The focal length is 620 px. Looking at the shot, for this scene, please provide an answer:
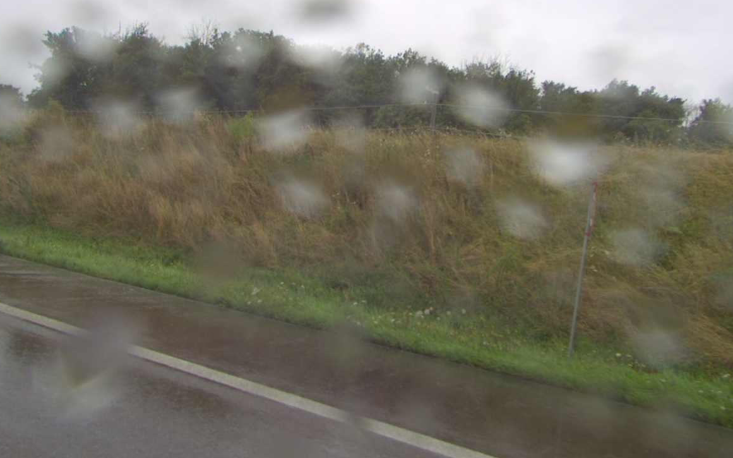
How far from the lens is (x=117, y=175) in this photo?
19.5 meters

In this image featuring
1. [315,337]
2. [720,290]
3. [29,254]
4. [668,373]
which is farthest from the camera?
[29,254]

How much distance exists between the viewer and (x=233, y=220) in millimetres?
16206

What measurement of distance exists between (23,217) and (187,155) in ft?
17.3

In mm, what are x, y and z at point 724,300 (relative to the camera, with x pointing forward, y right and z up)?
(11105, 6118, -1180)

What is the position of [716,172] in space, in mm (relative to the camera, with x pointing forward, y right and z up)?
(14437, 7778, 1219)

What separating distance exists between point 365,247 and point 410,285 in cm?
183

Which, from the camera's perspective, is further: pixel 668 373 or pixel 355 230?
pixel 355 230

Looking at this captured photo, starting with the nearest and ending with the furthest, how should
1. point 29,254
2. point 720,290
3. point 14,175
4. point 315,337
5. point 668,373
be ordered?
point 668,373, point 315,337, point 720,290, point 29,254, point 14,175

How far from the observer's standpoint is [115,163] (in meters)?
20.4

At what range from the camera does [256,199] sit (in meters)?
16.8

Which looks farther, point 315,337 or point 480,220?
point 480,220

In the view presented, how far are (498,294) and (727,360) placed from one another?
3736mm

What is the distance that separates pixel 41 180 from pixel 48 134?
7101mm

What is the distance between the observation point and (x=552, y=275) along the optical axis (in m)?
12.4

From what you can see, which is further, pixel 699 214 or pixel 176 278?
pixel 699 214

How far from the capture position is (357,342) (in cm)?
931

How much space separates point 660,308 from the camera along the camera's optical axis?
11096 millimetres

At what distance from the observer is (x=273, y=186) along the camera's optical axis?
54.9 ft

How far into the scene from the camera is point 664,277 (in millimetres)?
11602

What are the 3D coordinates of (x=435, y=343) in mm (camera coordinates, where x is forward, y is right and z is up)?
(9017, 982, -1574)

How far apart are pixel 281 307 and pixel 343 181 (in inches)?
268

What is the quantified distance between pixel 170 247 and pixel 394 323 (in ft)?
27.8
